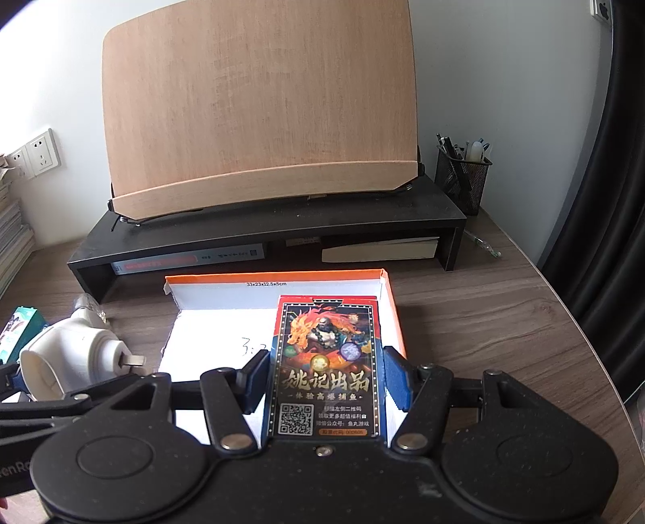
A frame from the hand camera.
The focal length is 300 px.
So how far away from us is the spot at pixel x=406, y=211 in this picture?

0.316 m

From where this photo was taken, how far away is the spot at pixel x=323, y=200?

0.333 m

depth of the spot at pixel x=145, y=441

0.049 m

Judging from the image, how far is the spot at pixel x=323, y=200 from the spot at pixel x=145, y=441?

0.313 m

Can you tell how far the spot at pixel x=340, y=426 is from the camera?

0.111 m

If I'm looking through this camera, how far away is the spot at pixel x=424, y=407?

0.069 m

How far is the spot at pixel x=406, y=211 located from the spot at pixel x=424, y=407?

0.278 m

